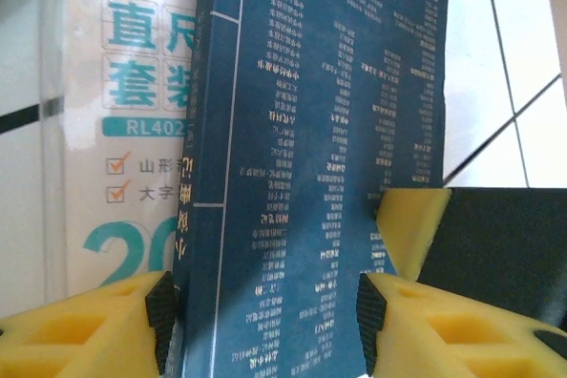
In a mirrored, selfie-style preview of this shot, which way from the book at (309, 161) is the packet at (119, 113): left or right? Right
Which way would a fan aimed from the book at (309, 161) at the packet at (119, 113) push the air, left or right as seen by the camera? Left
